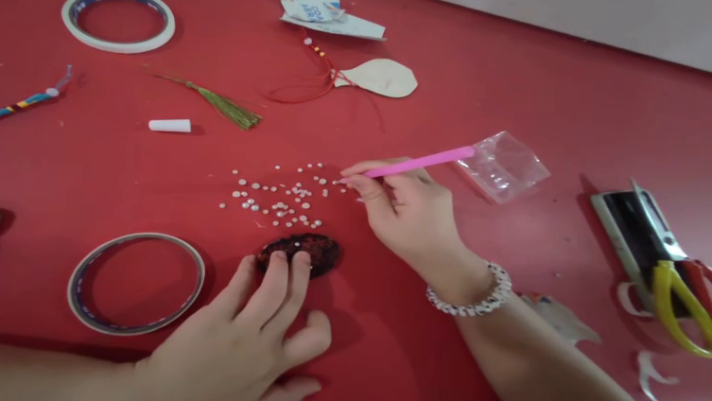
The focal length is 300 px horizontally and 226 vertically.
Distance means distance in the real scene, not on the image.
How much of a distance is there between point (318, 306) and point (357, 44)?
355 millimetres

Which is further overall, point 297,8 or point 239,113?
point 297,8

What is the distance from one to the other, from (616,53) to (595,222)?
37.8cm

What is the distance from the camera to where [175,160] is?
0.213 m

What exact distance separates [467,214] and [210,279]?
0.256 meters

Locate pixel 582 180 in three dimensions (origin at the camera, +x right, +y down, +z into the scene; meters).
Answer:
(0.258, -0.035, 0.432)

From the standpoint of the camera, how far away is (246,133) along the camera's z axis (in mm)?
244

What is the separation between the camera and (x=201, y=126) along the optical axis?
0.227 meters

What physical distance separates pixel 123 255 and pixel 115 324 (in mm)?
59

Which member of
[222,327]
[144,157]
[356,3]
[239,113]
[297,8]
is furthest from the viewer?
[356,3]

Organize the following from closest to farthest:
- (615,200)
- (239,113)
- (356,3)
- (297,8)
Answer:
(239,113) → (297,8) → (356,3) → (615,200)

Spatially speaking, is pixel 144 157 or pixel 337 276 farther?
pixel 337 276

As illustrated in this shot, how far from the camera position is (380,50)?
1.124 ft

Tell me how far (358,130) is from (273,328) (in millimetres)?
233

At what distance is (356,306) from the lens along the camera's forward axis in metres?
0.258

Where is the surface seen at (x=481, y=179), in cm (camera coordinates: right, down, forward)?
(12.4, -3.1, 35.2)

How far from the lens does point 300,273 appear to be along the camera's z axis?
21.7 cm

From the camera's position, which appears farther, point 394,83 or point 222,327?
point 394,83

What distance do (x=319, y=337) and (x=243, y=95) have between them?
0.257 meters

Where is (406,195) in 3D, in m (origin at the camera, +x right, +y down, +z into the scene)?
(0.033, -0.006, 0.225)

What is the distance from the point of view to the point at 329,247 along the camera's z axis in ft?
0.827

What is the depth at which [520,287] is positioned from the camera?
34.4 centimetres

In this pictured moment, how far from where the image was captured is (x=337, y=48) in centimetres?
31.4
